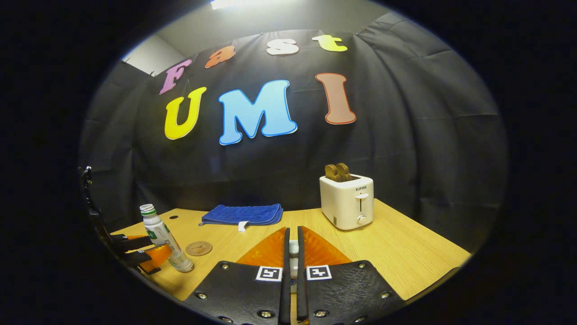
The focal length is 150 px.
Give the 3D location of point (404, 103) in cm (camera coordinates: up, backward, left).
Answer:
(30.7, -41.5, -49.4)

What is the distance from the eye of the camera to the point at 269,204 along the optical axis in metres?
0.564

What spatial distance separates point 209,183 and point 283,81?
607 mm

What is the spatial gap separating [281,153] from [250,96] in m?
0.311

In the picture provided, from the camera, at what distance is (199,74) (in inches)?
21.59

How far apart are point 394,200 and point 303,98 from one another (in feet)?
2.101

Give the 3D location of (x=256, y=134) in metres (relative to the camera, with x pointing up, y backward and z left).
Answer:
(0.139, -0.541, 0.128)

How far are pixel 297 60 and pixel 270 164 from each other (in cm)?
56.6

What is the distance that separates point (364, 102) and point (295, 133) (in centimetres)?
34.1

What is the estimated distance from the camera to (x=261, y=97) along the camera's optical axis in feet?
1.738

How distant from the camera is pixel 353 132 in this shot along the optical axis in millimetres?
517

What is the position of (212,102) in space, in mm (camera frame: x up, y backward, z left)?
(343, -557, 368)

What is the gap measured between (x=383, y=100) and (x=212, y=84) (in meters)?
0.828

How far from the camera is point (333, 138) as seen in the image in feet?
1.729

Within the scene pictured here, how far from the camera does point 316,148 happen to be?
53.6 cm

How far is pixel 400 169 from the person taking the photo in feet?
1.582

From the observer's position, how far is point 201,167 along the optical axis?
1.905 feet

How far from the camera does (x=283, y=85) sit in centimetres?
51.9
